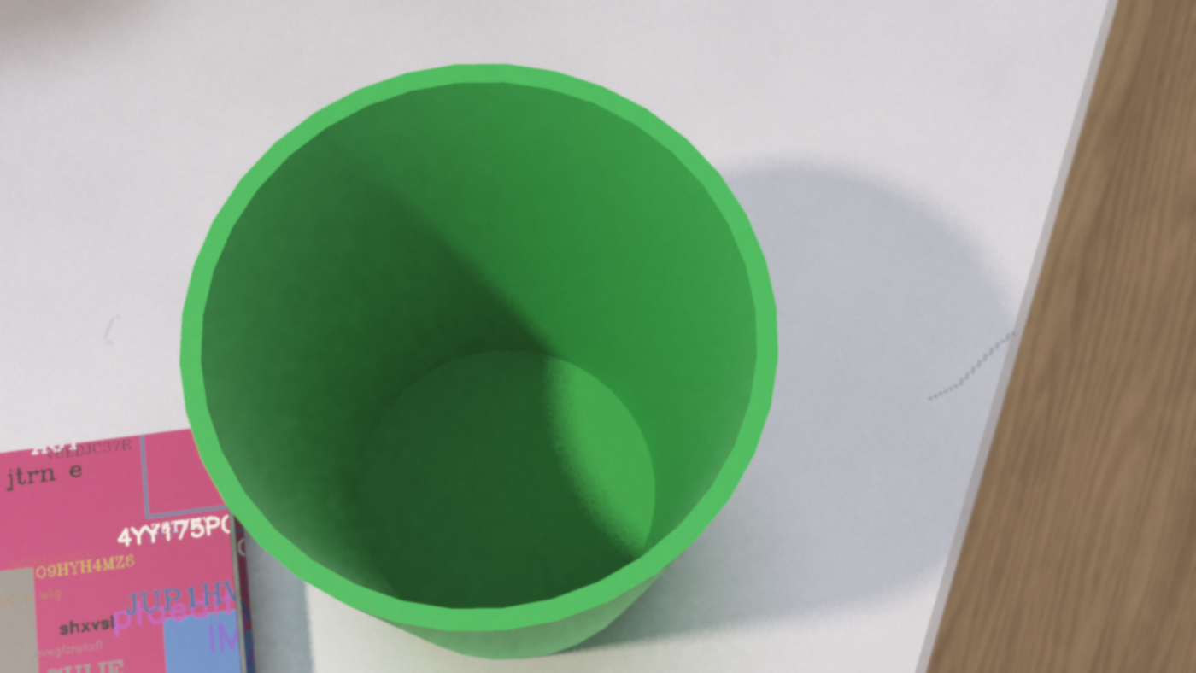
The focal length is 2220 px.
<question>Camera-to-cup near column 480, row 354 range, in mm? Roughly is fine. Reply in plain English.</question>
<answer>The cup near column 480, row 354 sits about 402 millimetres away.</answer>
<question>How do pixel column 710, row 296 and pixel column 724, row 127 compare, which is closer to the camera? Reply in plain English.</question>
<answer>Pretty sure it's pixel column 710, row 296.</answer>
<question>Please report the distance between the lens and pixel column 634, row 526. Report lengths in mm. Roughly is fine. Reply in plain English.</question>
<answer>The depth is 391 millimetres.</answer>
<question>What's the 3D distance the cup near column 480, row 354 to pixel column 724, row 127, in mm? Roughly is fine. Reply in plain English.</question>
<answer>Around 65 millimetres.</answer>
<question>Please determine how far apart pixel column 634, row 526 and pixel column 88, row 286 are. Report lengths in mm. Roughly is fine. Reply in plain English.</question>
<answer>Around 111 millimetres.</answer>
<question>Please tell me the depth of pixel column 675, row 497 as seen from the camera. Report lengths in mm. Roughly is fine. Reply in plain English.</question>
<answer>Roughly 366 millimetres.</answer>
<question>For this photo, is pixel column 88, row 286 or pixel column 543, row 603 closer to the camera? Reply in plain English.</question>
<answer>Pixel column 543, row 603 is closer to the camera.</answer>
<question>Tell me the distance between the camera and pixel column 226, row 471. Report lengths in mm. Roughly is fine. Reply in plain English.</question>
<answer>305 millimetres from the camera.</answer>
